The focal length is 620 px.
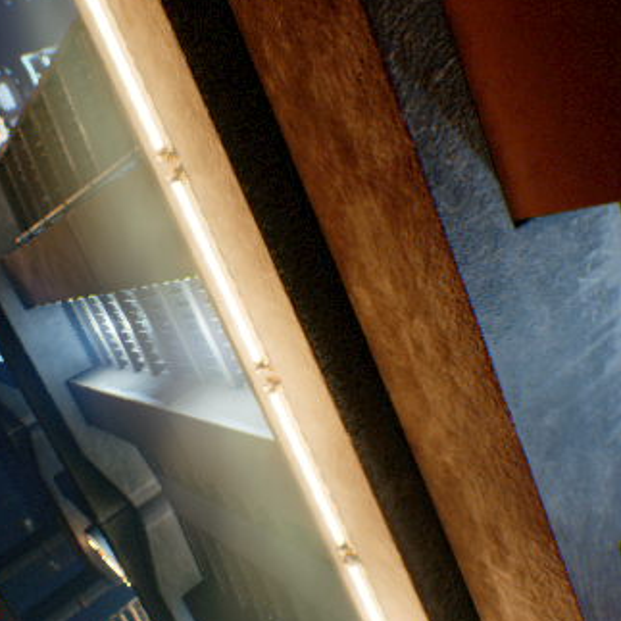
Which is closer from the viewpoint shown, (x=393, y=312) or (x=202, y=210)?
(x=393, y=312)

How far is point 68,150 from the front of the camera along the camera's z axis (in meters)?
16.0

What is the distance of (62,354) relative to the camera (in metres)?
24.0

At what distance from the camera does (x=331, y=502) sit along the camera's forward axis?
7149 mm

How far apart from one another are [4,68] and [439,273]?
221 ft

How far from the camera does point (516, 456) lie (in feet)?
18.2

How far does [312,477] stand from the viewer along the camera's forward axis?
706cm

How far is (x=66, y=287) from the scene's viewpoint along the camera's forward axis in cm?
1732

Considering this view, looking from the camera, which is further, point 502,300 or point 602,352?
point 602,352

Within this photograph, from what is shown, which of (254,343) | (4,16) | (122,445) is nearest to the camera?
(254,343)

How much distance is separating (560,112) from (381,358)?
2.64 m

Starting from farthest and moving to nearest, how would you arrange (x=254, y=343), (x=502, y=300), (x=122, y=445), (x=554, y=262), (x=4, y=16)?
(x=4, y=16) → (x=122, y=445) → (x=254, y=343) → (x=554, y=262) → (x=502, y=300)

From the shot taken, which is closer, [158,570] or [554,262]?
[554,262]

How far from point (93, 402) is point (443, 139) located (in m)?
20.0

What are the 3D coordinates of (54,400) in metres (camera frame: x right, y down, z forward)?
(-10.48, 3.70, 23.71)

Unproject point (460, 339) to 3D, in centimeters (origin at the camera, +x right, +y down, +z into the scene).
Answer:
(121, 26, 538)

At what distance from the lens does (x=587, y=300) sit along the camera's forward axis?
6030 millimetres

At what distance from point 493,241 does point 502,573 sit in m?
3.49

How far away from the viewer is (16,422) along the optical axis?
156ft

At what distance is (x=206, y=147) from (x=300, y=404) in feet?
9.32

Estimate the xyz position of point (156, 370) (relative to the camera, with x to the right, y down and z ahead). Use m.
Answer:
(-4.97, 1.92, 19.03)

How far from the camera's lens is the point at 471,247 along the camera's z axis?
5.15 m

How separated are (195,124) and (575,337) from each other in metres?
3.94
